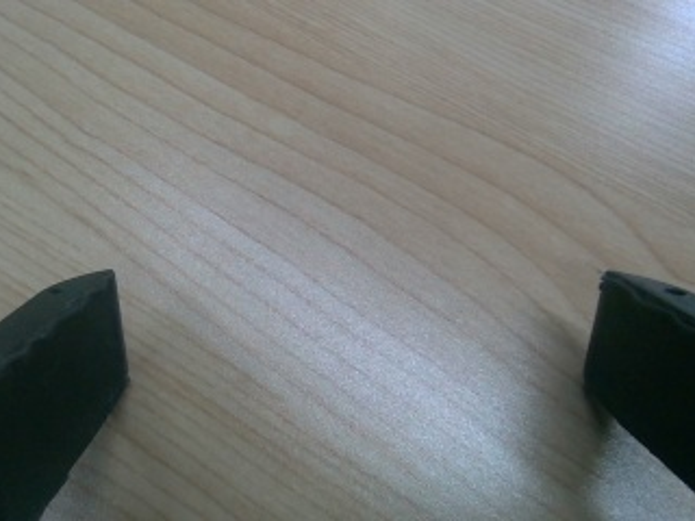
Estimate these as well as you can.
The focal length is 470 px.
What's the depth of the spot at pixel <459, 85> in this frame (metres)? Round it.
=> roughly 0.14 metres
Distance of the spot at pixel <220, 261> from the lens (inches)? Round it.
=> roughly 4 inches
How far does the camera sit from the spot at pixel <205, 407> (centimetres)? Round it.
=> roughly 9 centimetres
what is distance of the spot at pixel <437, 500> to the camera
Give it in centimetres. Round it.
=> roughly 9 centimetres
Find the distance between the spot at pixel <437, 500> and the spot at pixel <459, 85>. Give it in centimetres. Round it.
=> roughly 11 centimetres
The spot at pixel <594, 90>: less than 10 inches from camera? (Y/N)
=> Y
